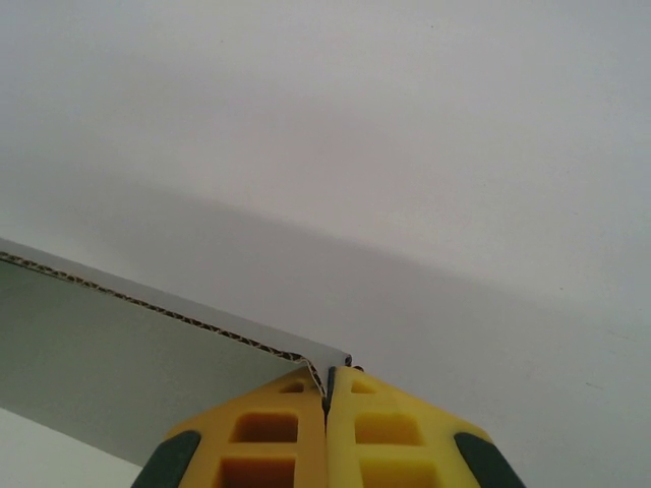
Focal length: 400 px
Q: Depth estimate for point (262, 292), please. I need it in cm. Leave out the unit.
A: 24.1
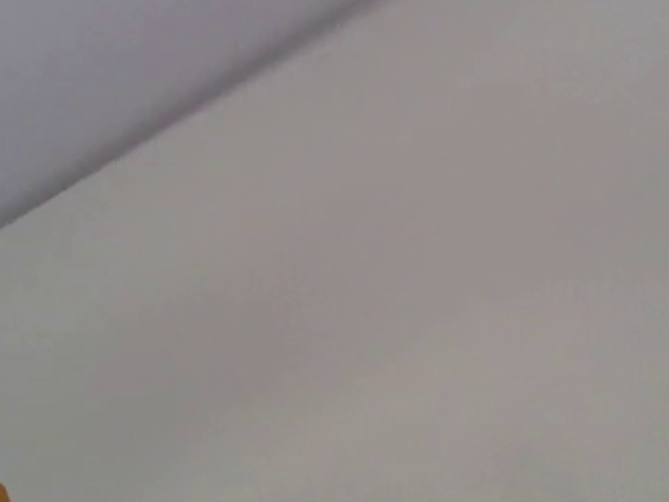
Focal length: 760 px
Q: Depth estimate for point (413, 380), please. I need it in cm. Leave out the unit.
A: 38.9
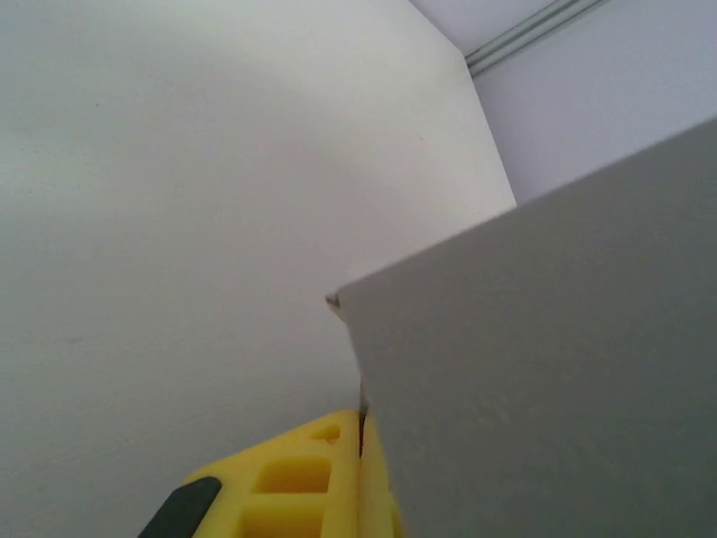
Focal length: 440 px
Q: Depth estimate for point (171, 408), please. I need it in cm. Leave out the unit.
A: 15.6
